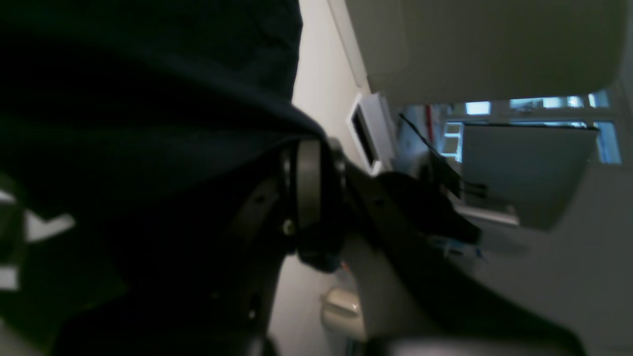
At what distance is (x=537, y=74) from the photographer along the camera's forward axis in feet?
1.624

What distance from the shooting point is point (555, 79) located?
0.490 meters

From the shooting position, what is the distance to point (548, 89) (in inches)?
19.87

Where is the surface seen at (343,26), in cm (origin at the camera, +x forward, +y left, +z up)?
(50.0, -4.9, 28.1)

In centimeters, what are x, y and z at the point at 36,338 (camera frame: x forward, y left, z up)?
(16.7, 17.8, -10.1)

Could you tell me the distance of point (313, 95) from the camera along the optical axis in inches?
17.30

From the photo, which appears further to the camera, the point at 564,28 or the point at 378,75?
the point at 378,75

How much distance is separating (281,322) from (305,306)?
73 mm

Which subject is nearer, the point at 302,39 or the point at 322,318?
the point at 302,39

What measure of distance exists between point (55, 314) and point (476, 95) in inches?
27.11

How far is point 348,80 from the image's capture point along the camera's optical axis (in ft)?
1.758

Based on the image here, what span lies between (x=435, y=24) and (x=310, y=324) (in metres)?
0.610

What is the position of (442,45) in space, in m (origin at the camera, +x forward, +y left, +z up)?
(0.514, -0.239, 0.254)

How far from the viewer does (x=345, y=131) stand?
1.807ft

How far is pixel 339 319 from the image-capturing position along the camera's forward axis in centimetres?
53.5

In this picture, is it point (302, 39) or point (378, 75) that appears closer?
point (302, 39)

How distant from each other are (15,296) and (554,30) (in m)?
0.708

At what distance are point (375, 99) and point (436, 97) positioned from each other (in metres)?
0.133

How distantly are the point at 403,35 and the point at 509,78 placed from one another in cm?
22.0

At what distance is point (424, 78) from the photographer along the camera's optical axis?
58.0 cm

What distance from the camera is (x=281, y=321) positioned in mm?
443
